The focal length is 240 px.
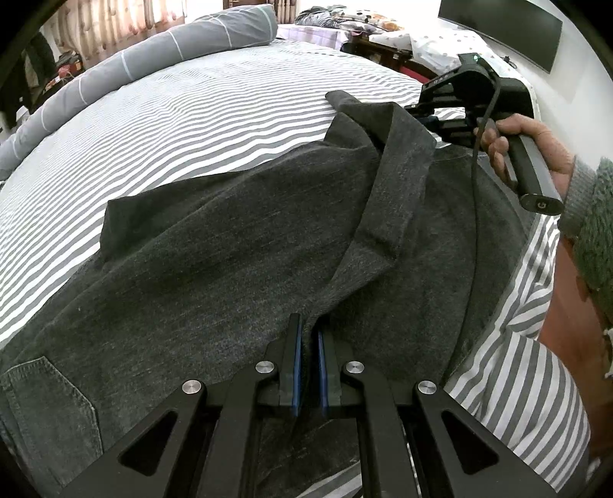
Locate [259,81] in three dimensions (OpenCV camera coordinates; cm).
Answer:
(-8.8, -32.7, 34.5)

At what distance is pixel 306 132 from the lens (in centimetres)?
23.6

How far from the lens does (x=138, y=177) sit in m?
0.19

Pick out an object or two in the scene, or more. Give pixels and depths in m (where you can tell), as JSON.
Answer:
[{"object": "grey-and-white striped bed sheet", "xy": [213, 111], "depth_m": 0.264}, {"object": "dark charcoal denim pants", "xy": [213, 261], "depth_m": 0.135}, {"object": "long grey rolled bolster", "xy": [153, 57]}]

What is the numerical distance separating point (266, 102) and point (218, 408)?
1.150 feet

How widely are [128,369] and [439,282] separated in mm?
212

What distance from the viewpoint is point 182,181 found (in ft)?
0.54

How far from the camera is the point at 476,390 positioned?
0.11m

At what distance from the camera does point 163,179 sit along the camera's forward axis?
0.18 m

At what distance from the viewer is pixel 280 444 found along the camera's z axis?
0.09 meters

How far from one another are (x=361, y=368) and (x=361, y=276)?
0.210 ft

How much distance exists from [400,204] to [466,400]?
5.73 inches

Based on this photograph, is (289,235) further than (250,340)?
Yes

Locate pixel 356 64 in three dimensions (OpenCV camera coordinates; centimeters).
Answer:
(14.2, -55.9, 50.8)

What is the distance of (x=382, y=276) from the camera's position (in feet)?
0.47

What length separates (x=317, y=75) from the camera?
385mm

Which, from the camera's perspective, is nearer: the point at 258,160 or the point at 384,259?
the point at 384,259

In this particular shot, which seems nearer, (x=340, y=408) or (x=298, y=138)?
(x=340, y=408)
